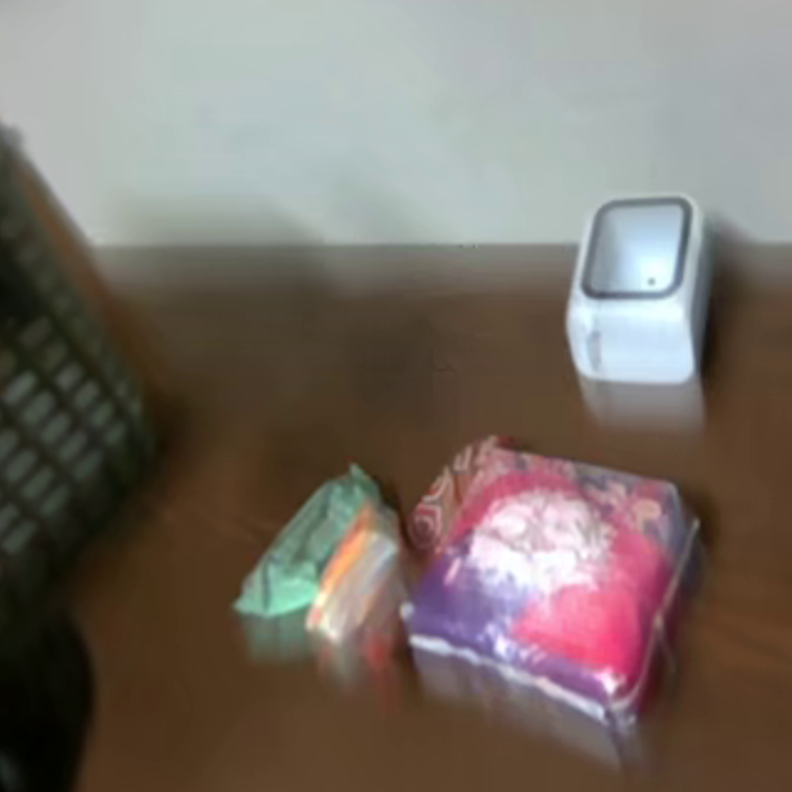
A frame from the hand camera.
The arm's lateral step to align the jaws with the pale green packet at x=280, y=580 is 125 millimetres left.
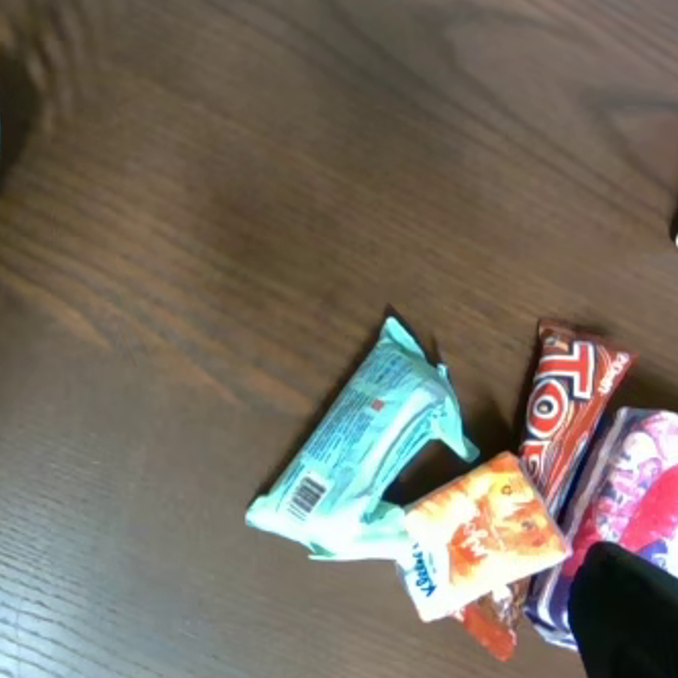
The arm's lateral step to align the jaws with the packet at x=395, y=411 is 68 millimetres right.
